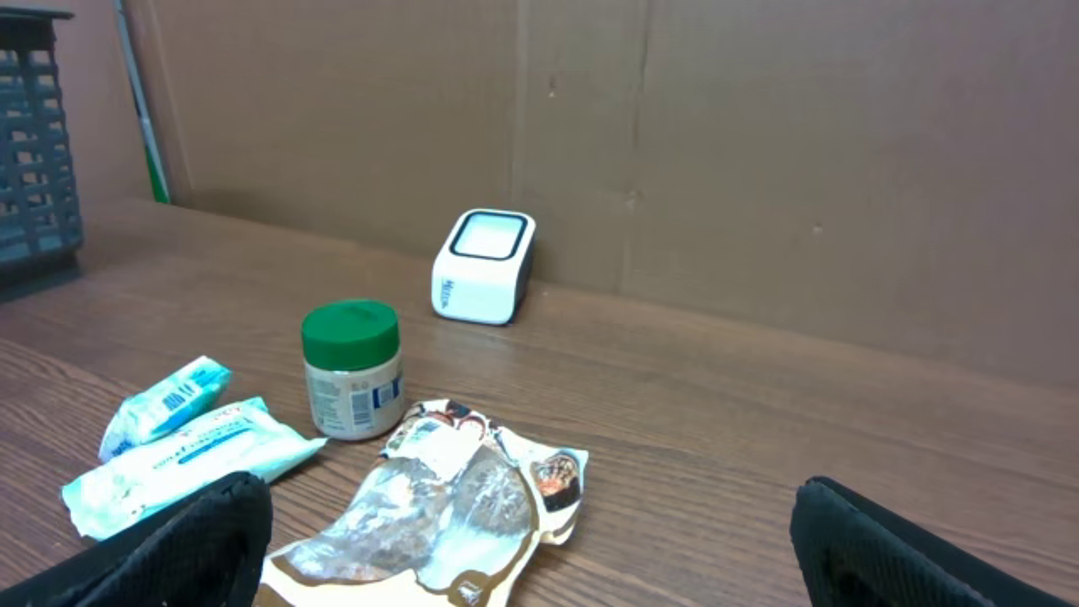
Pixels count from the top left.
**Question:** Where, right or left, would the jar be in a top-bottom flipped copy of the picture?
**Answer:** Left.

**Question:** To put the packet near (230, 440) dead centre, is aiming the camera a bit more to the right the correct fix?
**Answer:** No.

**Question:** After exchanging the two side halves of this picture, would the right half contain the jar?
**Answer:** Yes.

